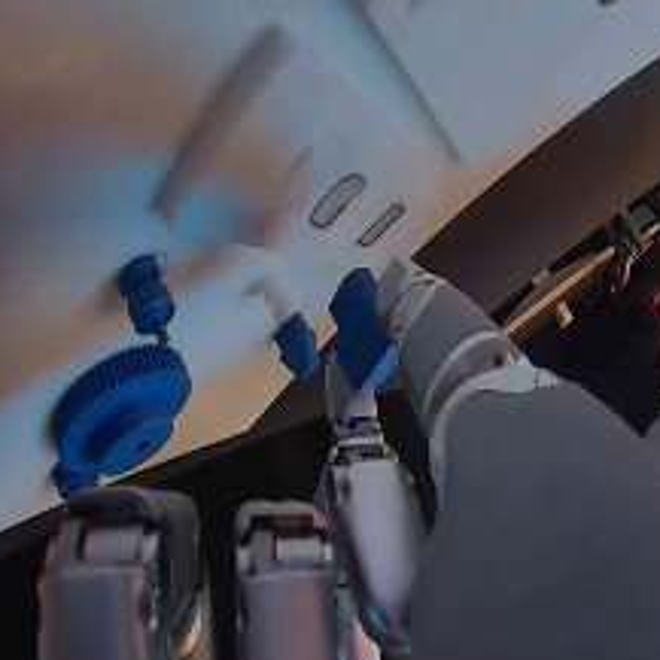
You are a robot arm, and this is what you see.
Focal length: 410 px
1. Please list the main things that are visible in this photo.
Robotic fingers, blue plastic parts, a pale surface
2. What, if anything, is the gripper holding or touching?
A blue piece
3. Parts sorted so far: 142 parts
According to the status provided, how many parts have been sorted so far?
142 parts
4. Which one is less deep in the scene, pixel [162, 469] or pixel [482, 107]?
pixel [482, 107]
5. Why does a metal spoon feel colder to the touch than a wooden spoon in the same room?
Metal conducts heat away from the hand more quickly than wood does.
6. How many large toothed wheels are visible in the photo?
One
